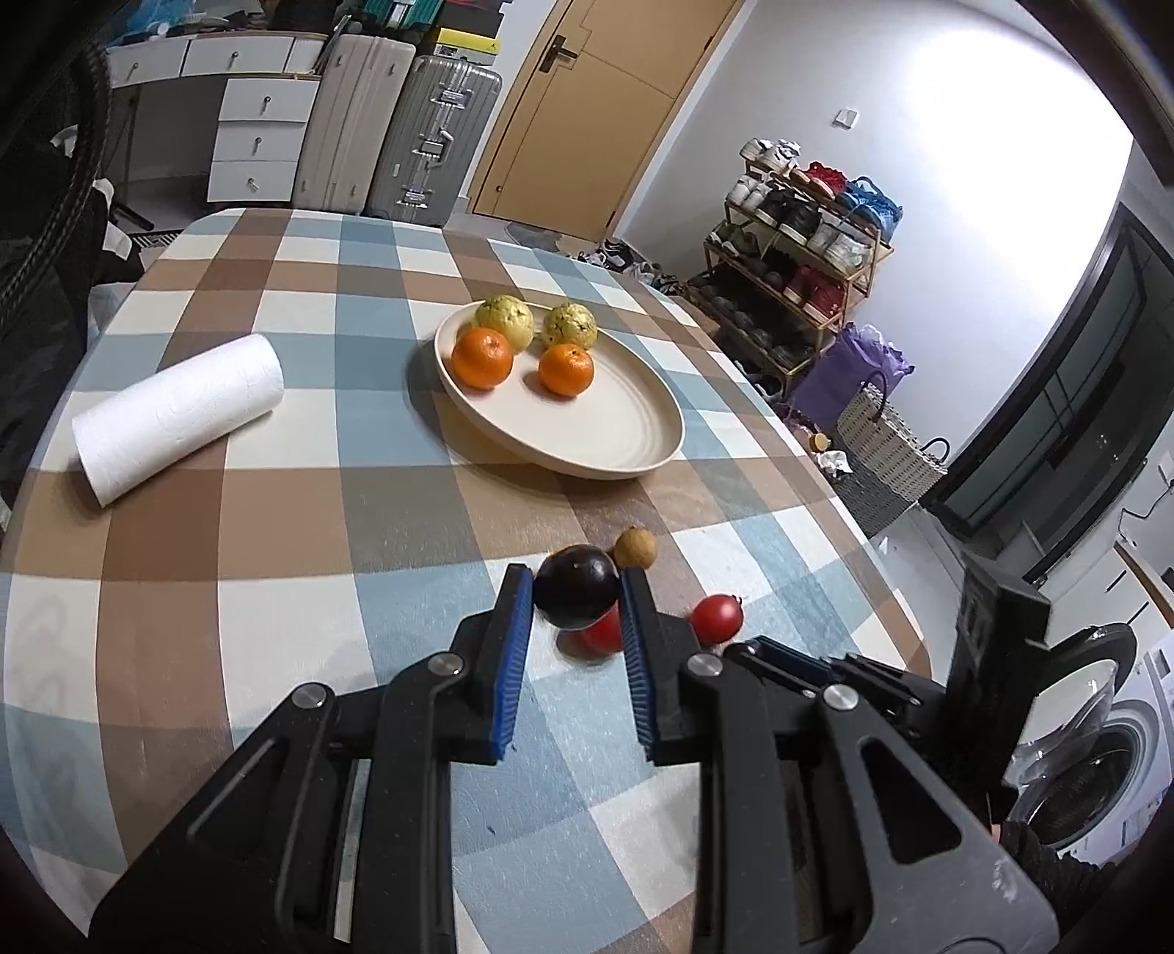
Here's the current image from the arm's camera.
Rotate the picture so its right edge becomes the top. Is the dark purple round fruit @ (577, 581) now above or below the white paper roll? Above
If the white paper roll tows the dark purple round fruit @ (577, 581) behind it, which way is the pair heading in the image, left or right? Left
